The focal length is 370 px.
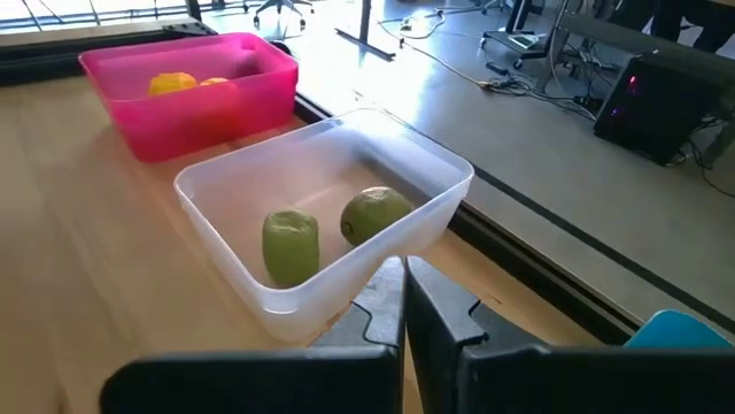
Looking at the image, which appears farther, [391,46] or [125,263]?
[391,46]

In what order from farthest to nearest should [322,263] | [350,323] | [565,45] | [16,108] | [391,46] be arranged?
[391,46] → [565,45] → [16,108] → [322,263] → [350,323]

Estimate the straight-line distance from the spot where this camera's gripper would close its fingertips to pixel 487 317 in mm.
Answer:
42

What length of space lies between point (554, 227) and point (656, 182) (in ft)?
2.896

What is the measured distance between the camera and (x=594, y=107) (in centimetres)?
262.6

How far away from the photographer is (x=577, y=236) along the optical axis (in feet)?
5.366

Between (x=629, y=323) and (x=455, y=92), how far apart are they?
8.453 ft

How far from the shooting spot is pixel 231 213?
0.941 ft

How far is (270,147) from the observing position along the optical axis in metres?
0.282

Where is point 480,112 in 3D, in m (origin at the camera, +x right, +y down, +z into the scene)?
(0.699, -0.630, 2.455)

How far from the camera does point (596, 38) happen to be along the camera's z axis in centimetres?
248.3

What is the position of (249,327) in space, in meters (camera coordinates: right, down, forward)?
(-0.080, 0.076, 0.240)

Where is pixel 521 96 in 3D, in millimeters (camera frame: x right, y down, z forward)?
(1085, -824, 2740)

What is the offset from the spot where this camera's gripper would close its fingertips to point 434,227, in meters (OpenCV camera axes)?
(0.035, -0.004, 0.174)

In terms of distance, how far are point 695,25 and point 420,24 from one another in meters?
2.287

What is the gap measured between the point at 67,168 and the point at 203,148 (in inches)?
4.56

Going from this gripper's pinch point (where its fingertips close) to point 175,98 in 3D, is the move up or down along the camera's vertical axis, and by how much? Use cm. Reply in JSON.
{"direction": "up", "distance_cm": 11.4}

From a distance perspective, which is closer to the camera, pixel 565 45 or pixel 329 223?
pixel 329 223

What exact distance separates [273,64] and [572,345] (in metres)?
0.409

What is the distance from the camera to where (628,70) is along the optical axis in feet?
7.242

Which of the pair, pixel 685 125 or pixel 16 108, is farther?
pixel 685 125

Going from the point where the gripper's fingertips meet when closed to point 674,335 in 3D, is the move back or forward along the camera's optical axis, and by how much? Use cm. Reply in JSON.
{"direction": "forward", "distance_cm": 8.5}

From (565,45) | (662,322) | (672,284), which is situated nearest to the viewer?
(662,322)

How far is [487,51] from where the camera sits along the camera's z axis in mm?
3421

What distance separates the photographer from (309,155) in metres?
0.316

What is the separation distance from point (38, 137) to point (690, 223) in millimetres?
2375

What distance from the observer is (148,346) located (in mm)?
223
